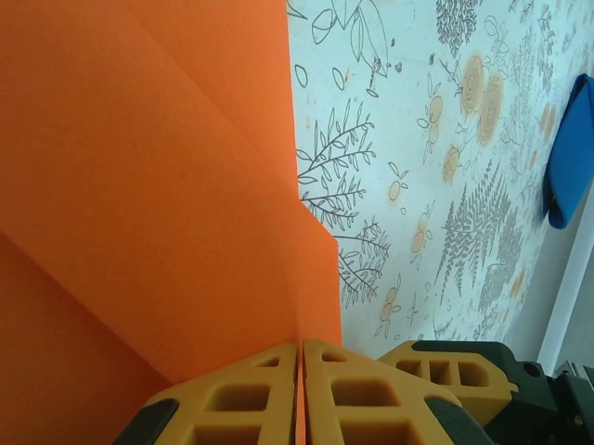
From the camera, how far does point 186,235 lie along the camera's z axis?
0.215ft

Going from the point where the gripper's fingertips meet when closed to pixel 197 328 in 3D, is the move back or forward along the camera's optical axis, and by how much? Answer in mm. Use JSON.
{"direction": "back", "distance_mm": 22}

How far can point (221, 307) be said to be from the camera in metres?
0.074

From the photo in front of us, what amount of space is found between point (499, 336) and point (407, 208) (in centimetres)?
41.5

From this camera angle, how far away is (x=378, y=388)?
0.231 ft

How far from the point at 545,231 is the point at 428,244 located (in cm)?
49.0

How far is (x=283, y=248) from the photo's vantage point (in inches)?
3.23

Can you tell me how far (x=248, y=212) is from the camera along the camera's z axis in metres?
0.073

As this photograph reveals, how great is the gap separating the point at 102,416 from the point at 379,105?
11.2cm

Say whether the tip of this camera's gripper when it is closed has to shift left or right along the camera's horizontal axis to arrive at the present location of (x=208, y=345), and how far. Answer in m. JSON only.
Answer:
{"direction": "left", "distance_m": 0.019}

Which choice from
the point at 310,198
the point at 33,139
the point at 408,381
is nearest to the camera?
the point at 33,139

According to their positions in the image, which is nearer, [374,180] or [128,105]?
[128,105]

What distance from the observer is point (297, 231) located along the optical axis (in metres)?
0.084

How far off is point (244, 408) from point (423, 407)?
0.113 ft

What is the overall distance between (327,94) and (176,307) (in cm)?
6.8

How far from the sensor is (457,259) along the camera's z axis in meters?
0.233

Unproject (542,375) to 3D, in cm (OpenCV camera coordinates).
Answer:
(9.7, 6.0, 14.1)

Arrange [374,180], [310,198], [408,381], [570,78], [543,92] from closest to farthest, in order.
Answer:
[408,381] → [310,198] → [374,180] → [543,92] → [570,78]

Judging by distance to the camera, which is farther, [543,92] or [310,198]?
[543,92]

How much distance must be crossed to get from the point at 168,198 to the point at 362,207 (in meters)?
0.081

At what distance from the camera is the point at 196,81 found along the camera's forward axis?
0.064 meters

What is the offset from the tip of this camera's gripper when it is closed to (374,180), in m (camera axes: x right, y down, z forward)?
(0.027, -0.050, 0.037)

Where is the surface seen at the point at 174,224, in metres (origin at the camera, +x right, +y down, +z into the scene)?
(-0.021, 0.000, 0.064)

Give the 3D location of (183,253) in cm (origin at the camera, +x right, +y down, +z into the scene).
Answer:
(-2.0, 0.6, 6.6)

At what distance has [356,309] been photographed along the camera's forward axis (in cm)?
14.5

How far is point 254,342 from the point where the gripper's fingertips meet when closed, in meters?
0.018

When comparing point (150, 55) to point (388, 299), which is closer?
point (150, 55)
